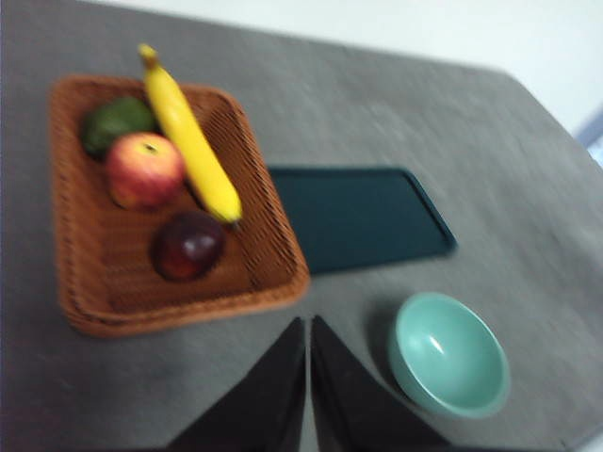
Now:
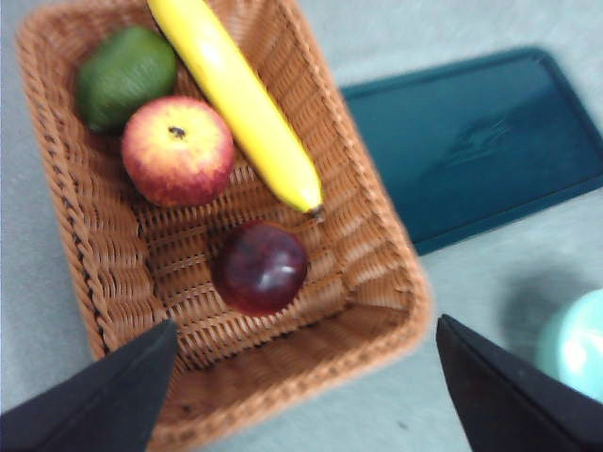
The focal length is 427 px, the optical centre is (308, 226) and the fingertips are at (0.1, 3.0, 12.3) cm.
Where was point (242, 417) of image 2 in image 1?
[158, 320]
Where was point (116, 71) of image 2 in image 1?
[113, 116]
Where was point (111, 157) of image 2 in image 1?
[94, 173]
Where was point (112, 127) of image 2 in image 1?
[101, 150]
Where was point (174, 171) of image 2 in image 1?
[141, 170]
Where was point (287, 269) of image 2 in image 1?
[206, 240]
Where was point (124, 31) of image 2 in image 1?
[123, 98]
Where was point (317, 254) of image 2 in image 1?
[233, 259]
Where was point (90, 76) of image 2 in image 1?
[95, 117]
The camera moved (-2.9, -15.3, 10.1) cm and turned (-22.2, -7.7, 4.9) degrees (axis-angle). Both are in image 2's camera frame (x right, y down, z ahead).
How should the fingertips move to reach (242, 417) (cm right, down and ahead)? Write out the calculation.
In image 1: (158, 320)
Lens distortion: small
With the camera's turn undone = (158, 320) rotated by (22.2, 7.7, -4.9) degrees = (223, 161)
Parallax in y = 161 - 417 = -256 px
Pixels from centre = 161 - 226 = -65 px
Depth = (focal length × move down - pixels from centre × move ahead) / parallax = (427 × (-15.3) - (-65) × 10.1) / (-256) = (-6533.1 - (-656.5)) / (-256) = -5876.6 / (-256) = 23.0 cm
Right of the camera = (x - centre x) × depth / focal length = (242 - 308) × 23.0 / 427 = -3.6 cm
Down from the camera = (y - centre y) × depth / focal length = (417 - 226) × 23.0 / 427 = 10.3 cm
Offset = (right, down, depth) - fingertips = (-3.6, 10.3, 23.0) - (0.1, 3.0, 12.3) = (-3.7, 7.3, 10.7) cm
If I closed now, would that point be between the fingertips? no
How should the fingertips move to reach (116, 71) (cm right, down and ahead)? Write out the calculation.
In image 1: (113, 116)
Lens distortion: small
With the camera's turn undone = (113, 116) rotated by (22.2, 7.7, -4.9) degrees = (133, -59)
Parallax in y = -59 - 71 = -130 px
Pixels from centre = -59 - 226 = -285 px
Depth = (focal length × move down - pixels from centre × move ahead) / parallax = (427 × (-15.3) - (-285) × 10.1) / (-130) = (-6533.1 - (-2878.5)) / (-130) = -3654.6 / (-130) = 28.1 cm
Right of the camera = (x - centre x) × depth / focal length = (116 - 308) × 28.1 / 427 = -12.6 cm
Down from the camera = (y - centre y) × depth / focal length = (71 - 226) × 28.1 / 427 = -10.2 cm
Offset = (right, down, depth) - fingertips = (-12.6, -10.2, 28.1) - (0.1, 3.0, 12.3) = (-12.7, -13.2, 15.8) cm
If I closed now, would that point be between the fingertips? no
